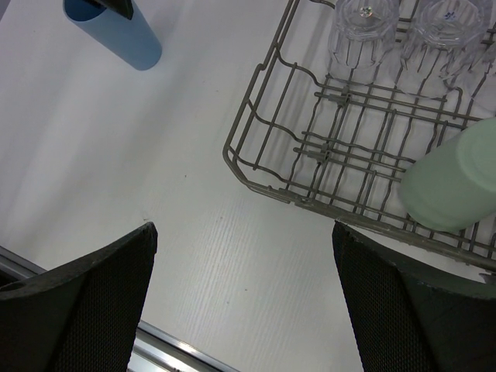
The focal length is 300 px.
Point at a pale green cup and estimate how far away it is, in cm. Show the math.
Pixel: (448, 187)
Edge pixels: (440, 146), (482, 218)
Size in the image = √((482 - 440)² + (218 - 146)²) = 83 px
True size ≈ 7.5 cm
Depth = focal length · true size / size in the image = 300 · 7.5 / 83 = 27.1 cm
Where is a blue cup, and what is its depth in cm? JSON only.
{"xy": [129, 38], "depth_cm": 42.7}
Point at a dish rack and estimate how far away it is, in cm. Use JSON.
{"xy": [318, 142], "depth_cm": 39.6}
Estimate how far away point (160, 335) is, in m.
0.399
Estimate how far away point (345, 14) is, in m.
0.325
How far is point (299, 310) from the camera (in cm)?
36.1
